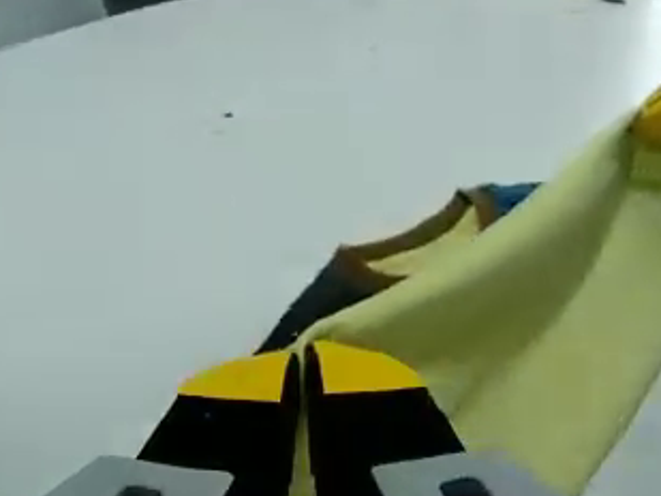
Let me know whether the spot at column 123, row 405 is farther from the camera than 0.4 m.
No.

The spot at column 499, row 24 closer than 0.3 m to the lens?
No.

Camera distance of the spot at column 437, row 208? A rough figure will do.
About 0.35 m from the camera.

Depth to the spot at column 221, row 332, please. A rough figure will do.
0.26 m from the camera.

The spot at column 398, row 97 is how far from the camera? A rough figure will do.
I'd estimate 0.49 m.

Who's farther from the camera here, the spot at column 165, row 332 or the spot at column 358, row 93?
I think the spot at column 358, row 93.

